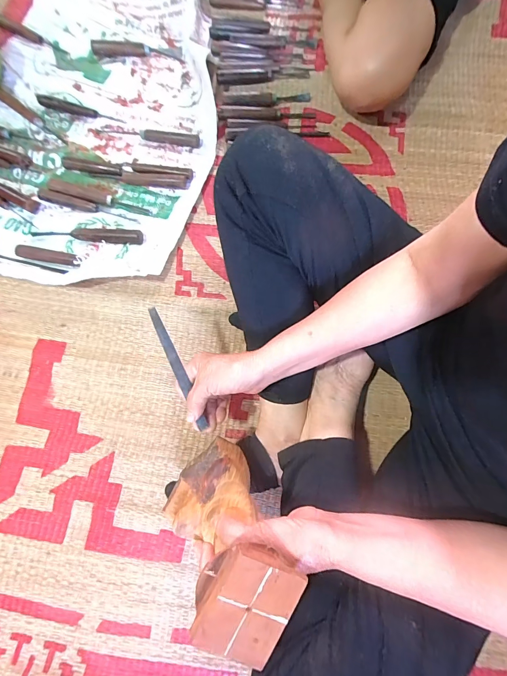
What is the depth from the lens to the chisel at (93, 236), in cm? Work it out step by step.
Edges: (30, 233), (143, 239)
Physical span across the line of sight ≈ 19.1 cm
Span in the image = √((143 − 30)² + (239 − 233)²) = 113 px
Focal length ≈ 320 px
Distance from the camera = focal length × physical span / span in the image = 320 × 19.1 / 113 = 54.1 cm
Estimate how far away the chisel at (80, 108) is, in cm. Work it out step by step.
Edges: (35, 96), (125, 123)
Physical span across the line of sight ≈ 17.2 cm
Span in the image = √((125 − 35)² + (123 − 96)²) = 94 px
Distance from the camera = focal length × physical span / span in the image = 320 × 17.2 / 94 = 58.6 cm
